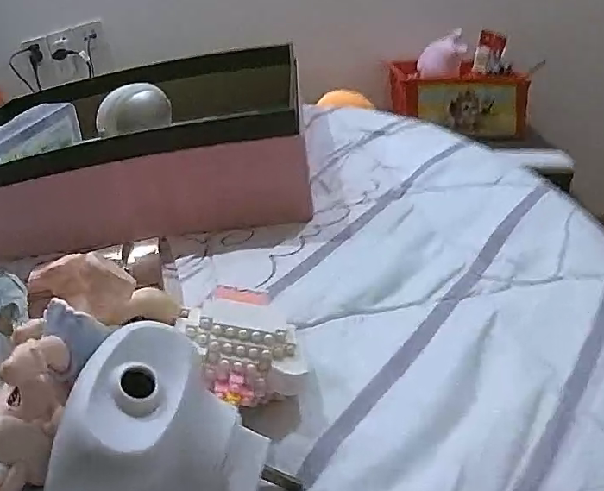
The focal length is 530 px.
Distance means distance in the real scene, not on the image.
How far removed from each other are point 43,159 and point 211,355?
163 millimetres

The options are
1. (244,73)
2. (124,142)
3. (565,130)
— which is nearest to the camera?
(124,142)

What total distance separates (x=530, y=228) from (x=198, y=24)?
124.0 cm

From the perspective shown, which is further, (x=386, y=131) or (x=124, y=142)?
(x=386, y=131)

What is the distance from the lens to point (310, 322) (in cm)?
19.5

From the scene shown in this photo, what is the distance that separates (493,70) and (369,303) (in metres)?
1.245

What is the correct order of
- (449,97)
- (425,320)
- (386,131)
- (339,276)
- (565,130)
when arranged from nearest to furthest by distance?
(425,320), (339,276), (386,131), (449,97), (565,130)

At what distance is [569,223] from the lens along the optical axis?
24.6 centimetres

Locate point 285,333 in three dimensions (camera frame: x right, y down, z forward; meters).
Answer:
(-0.005, 0.027, 0.161)

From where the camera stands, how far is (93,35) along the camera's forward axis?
1.272m

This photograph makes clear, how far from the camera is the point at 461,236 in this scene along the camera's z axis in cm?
23.9

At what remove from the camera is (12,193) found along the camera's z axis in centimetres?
25.7

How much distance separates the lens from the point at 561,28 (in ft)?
4.195

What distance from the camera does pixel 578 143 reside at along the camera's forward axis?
56.86 inches

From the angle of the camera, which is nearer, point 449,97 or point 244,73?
point 244,73

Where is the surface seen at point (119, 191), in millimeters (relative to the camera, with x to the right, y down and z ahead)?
(-91, -30, 259)

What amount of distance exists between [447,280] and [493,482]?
0.096 m

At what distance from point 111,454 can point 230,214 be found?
0.570ft

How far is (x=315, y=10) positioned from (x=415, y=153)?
3.585ft

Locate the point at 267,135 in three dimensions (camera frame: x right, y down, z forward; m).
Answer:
(-0.015, -0.053, 0.249)

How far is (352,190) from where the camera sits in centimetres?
29.3

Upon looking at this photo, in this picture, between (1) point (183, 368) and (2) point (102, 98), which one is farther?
(2) point (102, 98)

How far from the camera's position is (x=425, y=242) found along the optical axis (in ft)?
0.777
